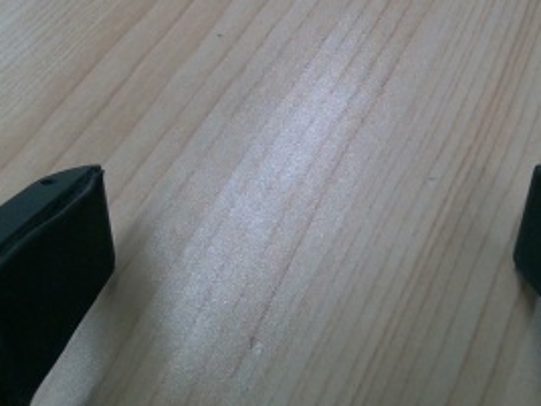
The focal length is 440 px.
The camera is separated from the spot at pixel (x=25, y=364) by 6.6 cm.
The camera is separated from the spot at pixel (x=245, y=97) by 11.9 cm.
The camera is separated from the spot at pixel (x=515, y=275) by 9.8 cm.
The camera is separated from the spot at pixel (x=437, y=303) by 9.7 cm.
The camera is separated from the spot at pixel (x=142, y=75) by 12.3 cm.
